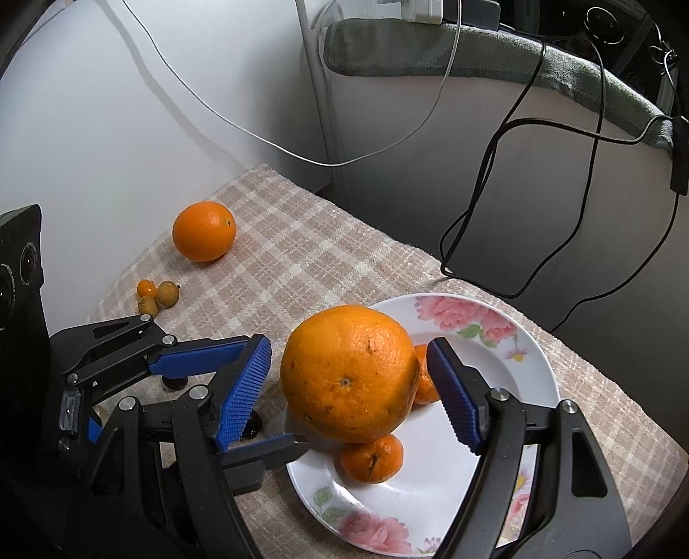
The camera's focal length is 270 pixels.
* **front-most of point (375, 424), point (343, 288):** Point (375, 424)
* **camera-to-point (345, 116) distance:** 0.371 m
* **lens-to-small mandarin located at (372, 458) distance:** 0.118 m
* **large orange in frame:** YES
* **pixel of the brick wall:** Not in frame
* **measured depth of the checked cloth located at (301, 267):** 0.248 m
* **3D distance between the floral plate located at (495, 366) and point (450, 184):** 0.247 m
